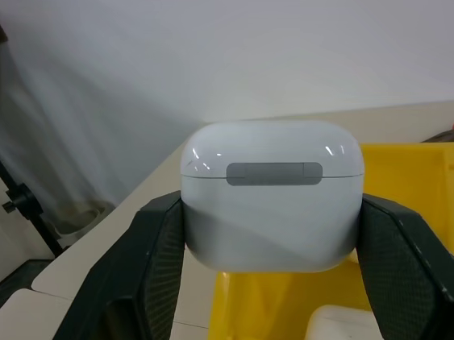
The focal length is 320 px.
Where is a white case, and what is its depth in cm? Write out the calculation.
Position in the image: (273, 188)
Edges: (181, 196), (362, 196)
Apparent size = 362 - 181 = 181 px
Physical size ~ 5.0 cm
Depth = focal length * physical size / apparent size = 320 * 5.0 / 181 = 8.8 cm
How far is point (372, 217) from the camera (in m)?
0.085
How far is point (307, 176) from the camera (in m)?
0.085
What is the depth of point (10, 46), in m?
0.856
